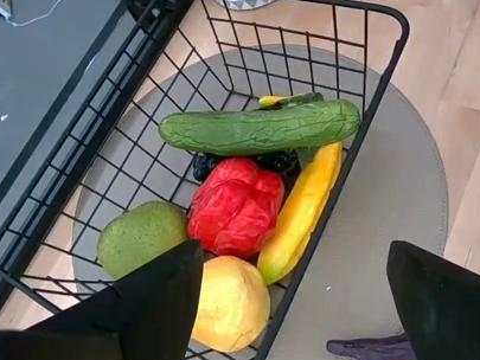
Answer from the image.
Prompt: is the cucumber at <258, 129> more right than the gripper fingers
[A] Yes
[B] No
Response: [B]

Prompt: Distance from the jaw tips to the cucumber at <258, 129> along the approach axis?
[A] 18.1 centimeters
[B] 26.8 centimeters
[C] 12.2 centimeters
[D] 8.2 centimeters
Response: [A]

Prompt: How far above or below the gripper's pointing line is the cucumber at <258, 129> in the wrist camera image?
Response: up 0.6 centimeters

